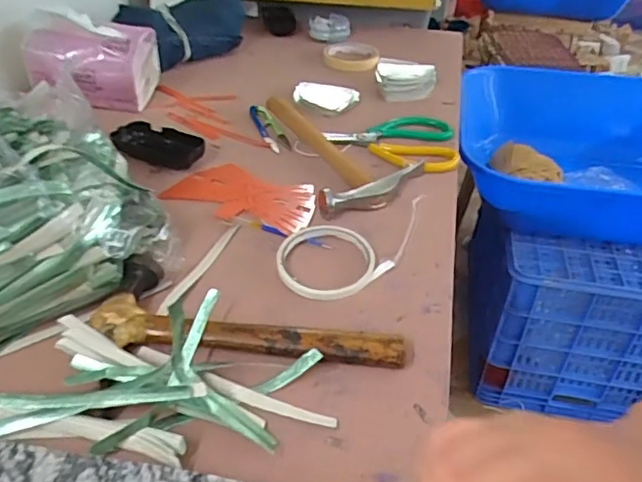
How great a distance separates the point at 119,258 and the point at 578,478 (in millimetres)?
366

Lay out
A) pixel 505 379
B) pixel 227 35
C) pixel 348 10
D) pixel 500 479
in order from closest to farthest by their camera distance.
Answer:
1. pixel 500 479
2. pixel 227 35
3. pixel 348 10
4. pixel 505 379

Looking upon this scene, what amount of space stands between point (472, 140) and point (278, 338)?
1.007 m

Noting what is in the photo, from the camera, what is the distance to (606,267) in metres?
1.026

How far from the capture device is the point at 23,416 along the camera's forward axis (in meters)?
0.367

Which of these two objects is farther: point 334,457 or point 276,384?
point 276,384

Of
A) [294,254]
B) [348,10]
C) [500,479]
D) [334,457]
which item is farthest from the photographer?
[348,10]

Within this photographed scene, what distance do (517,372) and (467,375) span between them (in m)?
0.147

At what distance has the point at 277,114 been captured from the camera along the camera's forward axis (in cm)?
70.3

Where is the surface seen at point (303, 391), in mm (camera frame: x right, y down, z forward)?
(-12, 110, 401)

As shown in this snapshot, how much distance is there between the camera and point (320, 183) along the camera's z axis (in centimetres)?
60.2

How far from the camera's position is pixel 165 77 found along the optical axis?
2.801 feet

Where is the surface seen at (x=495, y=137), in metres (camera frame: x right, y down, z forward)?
(0.411, -0.244, 1.297)

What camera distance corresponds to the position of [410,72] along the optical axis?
31.07 inches

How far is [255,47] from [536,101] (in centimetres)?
74.6

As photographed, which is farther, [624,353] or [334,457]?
[624,353]

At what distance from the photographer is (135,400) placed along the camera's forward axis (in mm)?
362

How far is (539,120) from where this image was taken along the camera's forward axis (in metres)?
1.351

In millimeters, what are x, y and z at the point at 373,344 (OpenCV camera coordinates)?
(39, 78, 413)

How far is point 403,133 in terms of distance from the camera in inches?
27.71

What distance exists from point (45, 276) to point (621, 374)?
1.087m

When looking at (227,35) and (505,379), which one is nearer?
(227,35)

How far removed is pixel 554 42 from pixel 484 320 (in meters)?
0.832
